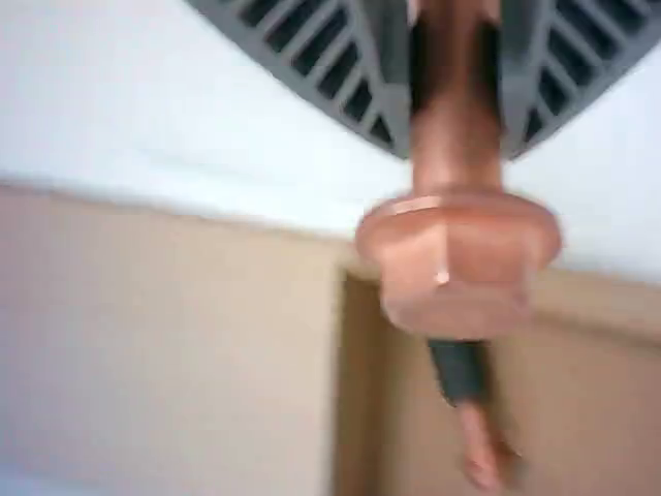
range to pixel (x=63, y=349) (metres): 0.305
pixel (x=54, y=106) / pixel (x=68, y=392) distance (metres): 0.209
line length pixel (x=235, y=338) to pixel (x=63, y=349) (metres): 0.110
further back: pixel (x=231, y=177) or pixel (x=68, y=392): pixel (x=231, y=177)
pixel (x=111, y=379) depth (metres): 0.307
Euclidean distance pixel (x=111, y=379) to pixel (x=144, y=389) (metres): 0.022
pixel (x=54, y=106) observed depth (metres): 0.352
pixel (x=144, y=389) camera range (metres): 0.310
